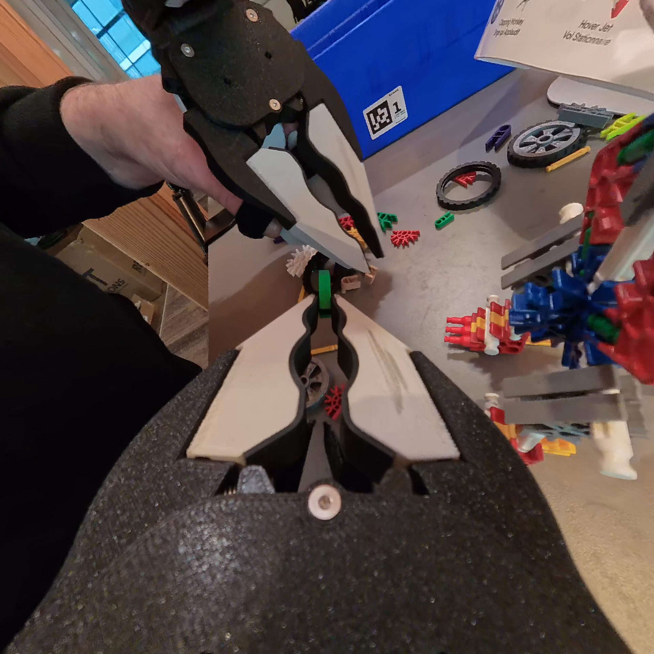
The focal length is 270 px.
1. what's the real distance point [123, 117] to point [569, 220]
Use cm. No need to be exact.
about 24 cm
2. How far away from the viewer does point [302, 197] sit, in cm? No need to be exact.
about 16 cm
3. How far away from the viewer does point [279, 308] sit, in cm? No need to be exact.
about 25 cm
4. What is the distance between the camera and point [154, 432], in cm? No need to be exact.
about 7 cm
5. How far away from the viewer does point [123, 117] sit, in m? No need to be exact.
about 0.17 m
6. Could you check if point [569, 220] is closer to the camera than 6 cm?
no
